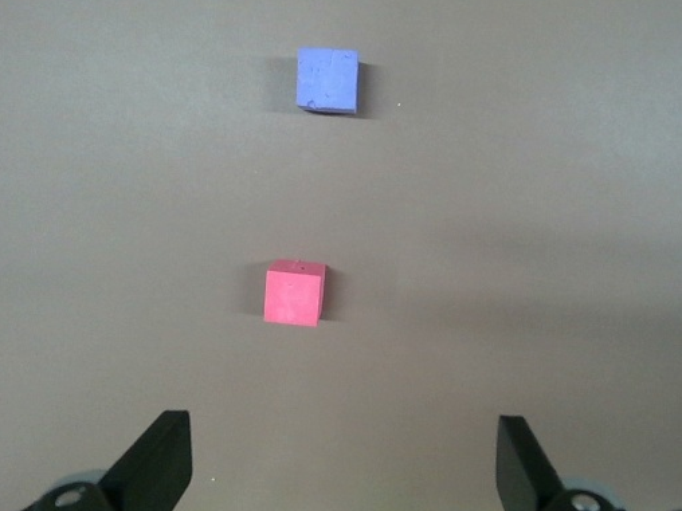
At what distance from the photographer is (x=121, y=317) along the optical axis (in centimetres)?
65.9

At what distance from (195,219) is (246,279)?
9.4 cm

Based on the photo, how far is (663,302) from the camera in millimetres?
620

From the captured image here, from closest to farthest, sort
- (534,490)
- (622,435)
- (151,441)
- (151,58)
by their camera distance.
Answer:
(534,490) < (151,441) < (151,58) < (622,435)

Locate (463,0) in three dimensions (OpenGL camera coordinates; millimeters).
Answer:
(137, 285, -566)

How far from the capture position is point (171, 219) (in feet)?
2.073

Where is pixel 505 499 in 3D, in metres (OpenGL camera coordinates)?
(0.044, -0.066, -0.138)

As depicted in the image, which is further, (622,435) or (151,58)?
(622,435)

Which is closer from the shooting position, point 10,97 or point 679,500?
point 10,97

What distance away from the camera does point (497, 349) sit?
643 mm

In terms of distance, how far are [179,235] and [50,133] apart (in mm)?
185

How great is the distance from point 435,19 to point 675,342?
0.496 metres

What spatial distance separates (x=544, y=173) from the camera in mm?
598

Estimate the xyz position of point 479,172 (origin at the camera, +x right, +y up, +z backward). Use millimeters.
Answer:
(164, 98, -602)

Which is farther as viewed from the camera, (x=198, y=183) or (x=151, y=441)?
(x=198, y=183)

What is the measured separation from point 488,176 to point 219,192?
0.317 m

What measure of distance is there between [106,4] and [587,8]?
536mm

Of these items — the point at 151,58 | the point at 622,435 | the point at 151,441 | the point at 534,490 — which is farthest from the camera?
the point at 622,435

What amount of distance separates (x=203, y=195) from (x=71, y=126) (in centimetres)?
16.7

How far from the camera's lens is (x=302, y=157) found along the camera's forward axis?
609mm

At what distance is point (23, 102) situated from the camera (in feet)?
2.013

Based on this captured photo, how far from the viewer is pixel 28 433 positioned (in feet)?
2.286

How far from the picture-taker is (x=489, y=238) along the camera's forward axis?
0.616 metres
